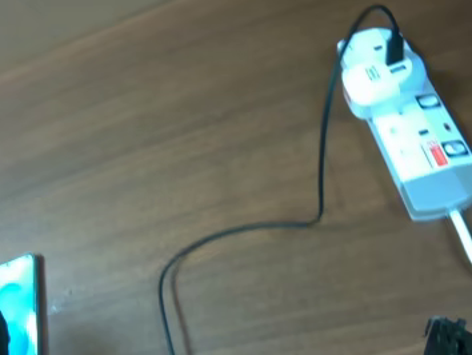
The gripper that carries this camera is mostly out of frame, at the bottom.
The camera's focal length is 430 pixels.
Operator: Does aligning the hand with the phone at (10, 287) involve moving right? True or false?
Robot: False.
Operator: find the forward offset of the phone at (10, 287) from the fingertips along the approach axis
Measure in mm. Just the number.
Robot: 301
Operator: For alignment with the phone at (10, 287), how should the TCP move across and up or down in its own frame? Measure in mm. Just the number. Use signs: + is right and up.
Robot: (-225, -227)
